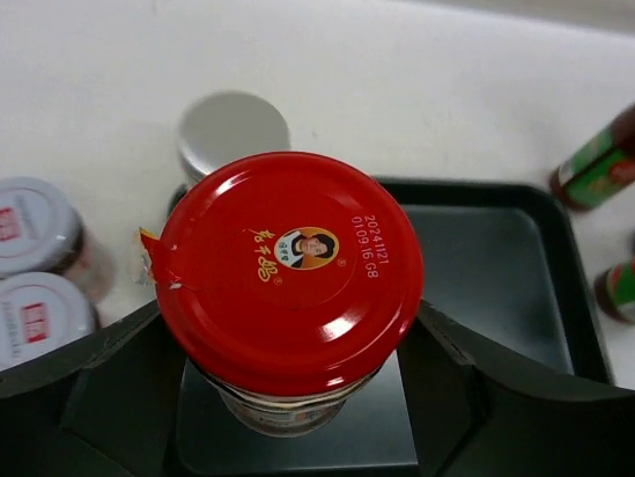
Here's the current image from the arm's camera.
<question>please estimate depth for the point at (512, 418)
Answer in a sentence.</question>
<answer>Looking through the camera, the point at (512, 418) is about 6.4 cm away.</answer>
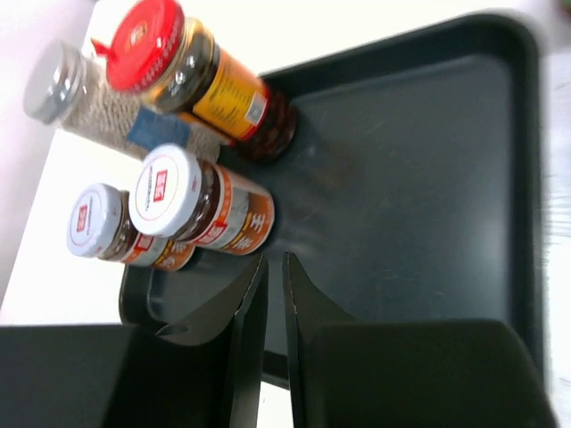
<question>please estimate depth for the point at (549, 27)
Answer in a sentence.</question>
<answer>Looking through the camera, the point at (549, 27) is about 20.7 cm away.</answer>
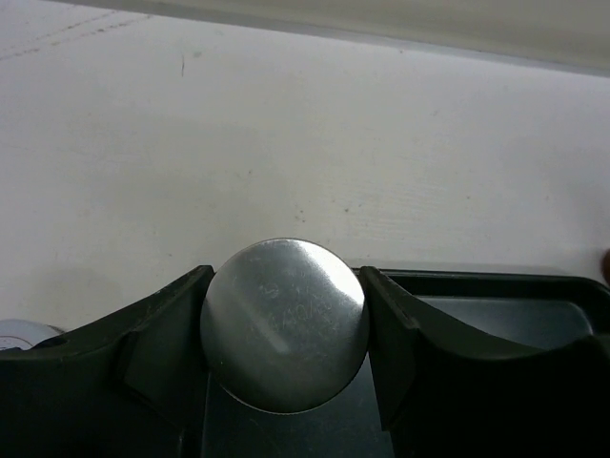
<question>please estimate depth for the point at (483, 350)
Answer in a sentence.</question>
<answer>Looking through the camera, the point at (483, 350) is about 6.4 cm away.</answer>
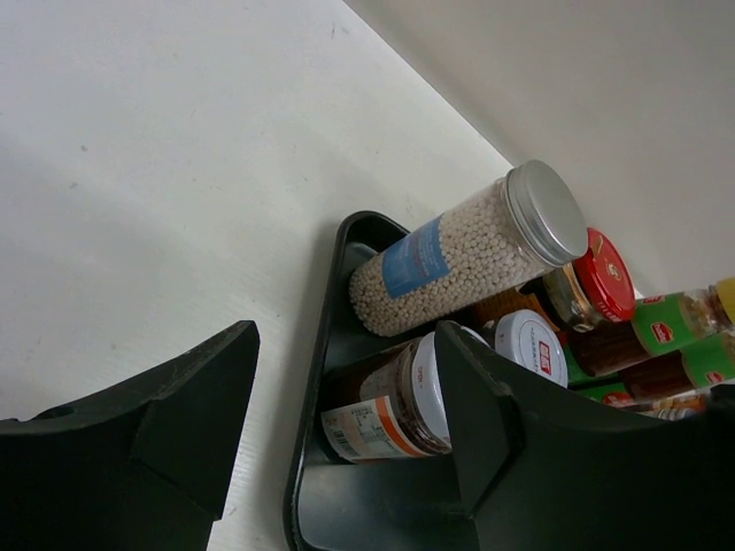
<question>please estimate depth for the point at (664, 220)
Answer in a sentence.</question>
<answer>Looking through the camera, the point at (664, 220) is about 65.8 cm away.</answer>
